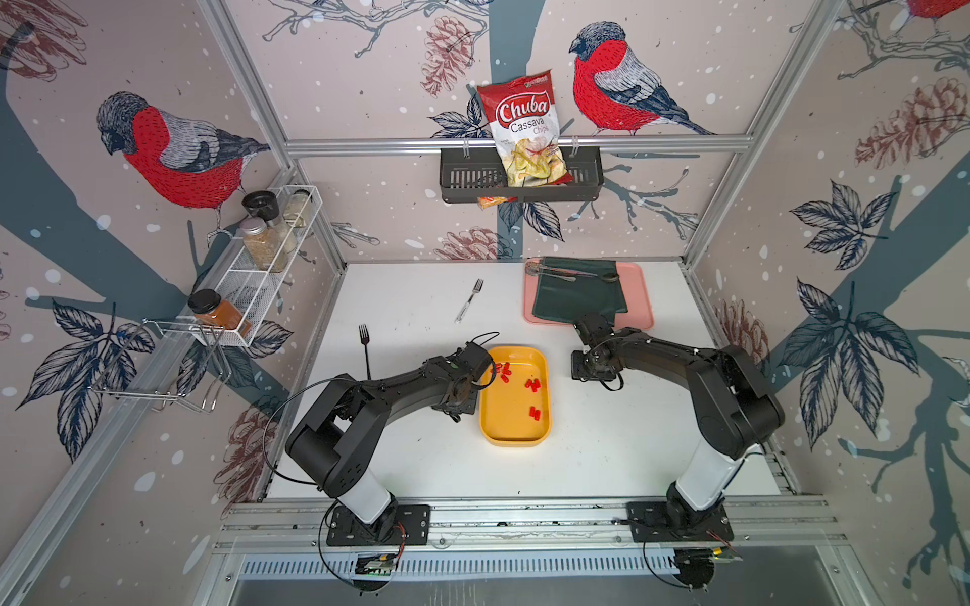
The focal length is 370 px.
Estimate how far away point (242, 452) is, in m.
0.81
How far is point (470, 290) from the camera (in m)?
1.16
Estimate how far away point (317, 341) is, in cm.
110.5
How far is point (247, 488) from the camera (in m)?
0.83
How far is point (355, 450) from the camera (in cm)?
45.0
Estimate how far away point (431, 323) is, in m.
1.08
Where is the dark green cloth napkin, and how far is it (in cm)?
(557, 298), 112.8 cm
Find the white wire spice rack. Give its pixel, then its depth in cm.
(260, 261), 75.0 cm
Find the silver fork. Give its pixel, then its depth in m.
(480, 283), 1.162 m
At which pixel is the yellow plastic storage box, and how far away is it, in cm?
(516, 409), 89.7 cm
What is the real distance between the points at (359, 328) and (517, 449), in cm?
55.2
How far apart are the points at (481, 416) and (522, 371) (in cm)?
18.8
